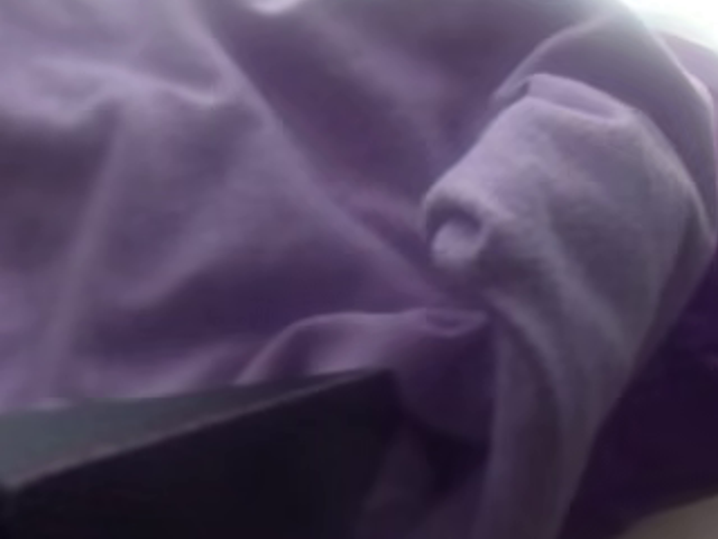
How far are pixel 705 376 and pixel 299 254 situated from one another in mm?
85

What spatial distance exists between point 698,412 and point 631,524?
0.108 feet

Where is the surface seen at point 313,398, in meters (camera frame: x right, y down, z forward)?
(-0.006, 0.014, 0.087)

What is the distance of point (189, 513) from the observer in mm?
68

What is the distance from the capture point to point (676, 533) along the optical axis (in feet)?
0.534

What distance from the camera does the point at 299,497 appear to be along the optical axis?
0.086m

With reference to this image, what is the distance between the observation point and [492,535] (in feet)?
0.361

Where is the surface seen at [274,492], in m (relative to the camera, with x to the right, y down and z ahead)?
(-0.010, 0.024, 0.081)

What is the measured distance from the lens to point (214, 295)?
0.133m

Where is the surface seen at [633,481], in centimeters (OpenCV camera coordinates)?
(5.5, 4.6, 15.1)

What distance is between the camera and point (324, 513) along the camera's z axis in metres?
0.093

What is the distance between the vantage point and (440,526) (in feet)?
0.385

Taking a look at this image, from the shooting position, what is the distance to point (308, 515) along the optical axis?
8.8cm

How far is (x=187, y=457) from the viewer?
67mm
